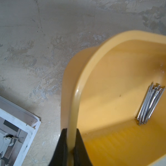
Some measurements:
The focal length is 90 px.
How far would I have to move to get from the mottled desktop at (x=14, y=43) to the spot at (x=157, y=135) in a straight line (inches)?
around 15.1 in
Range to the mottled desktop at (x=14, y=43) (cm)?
around 21.2 cm
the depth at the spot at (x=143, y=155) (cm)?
around 18.1 cm
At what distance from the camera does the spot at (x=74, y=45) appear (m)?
around 0.227 m
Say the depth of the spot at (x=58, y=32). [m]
around 0.222 m
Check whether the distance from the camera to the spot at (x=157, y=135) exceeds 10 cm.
yep
